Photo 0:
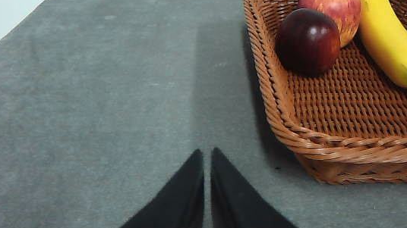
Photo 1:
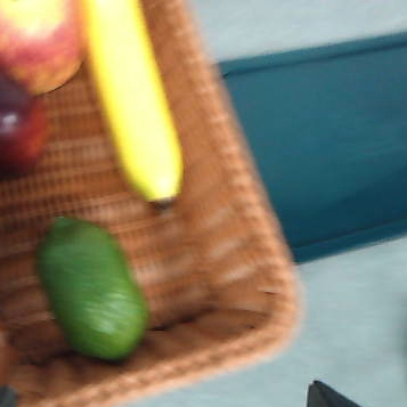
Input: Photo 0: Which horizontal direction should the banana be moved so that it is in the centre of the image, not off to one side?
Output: left
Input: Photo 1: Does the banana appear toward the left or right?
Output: left
